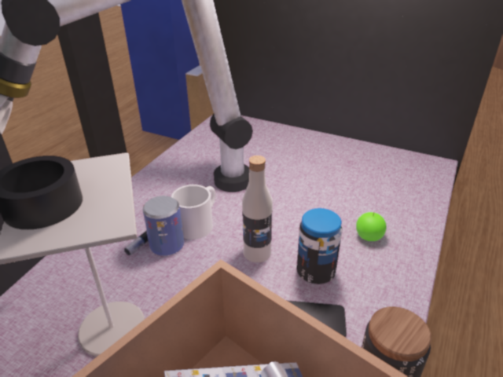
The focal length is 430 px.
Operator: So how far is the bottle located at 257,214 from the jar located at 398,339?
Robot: Roughly 34.5 cm.
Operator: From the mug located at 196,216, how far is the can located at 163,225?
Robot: Roughly 8.3 cm.
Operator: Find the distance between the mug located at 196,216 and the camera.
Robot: Roughly 91.3 cm.
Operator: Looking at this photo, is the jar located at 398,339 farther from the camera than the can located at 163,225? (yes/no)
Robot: No.
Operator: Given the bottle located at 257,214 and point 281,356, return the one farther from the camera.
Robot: The bottle located at 257,214.
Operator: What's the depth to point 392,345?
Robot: Roughly 55.6 cm.
